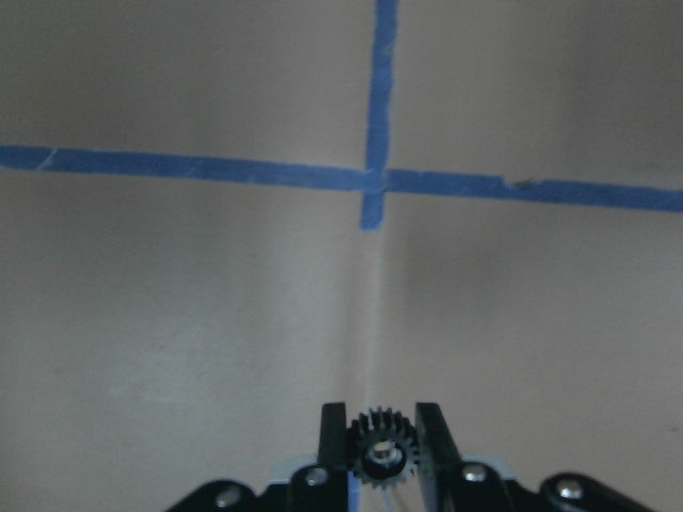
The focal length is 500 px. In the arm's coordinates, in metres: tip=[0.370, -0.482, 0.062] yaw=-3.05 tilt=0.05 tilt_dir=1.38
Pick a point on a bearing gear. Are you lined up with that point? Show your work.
Bearing gear: pixel (382, 436)
Going straight down, the gripper lands at: (371, 356)
Gap right in the image ≈ -0.001 m
Gap up in the image ≈ 0.014 m, ignoring height (the point only appears below the landing spot because of the viewpoint)
Image right, in the arm's axes = (cos(yaw), sin(yaw)) = (cos(-3.05), sin(-3.05)) = (-0.996, -0.091)
Image up, in the arm's axes = (-sin(yaw), cos(yaw)) = (0.091, -0.996)
Move = gap right * image right + gap up * image up = -0.001 * (-0.996, -0.091) + 0.014 * (0.091, -0.996) = (0.002, -0.014) m
New position = tip + move = (0.370, -0.482) + (0.002, -0.014) = (0.372, -0.496) m
Distance to move = sqrt(0.002^2 + (-0.014)^2) = 0.014 m
Lined up (within 0.02 m)? 0.014 < 0.02, so yes
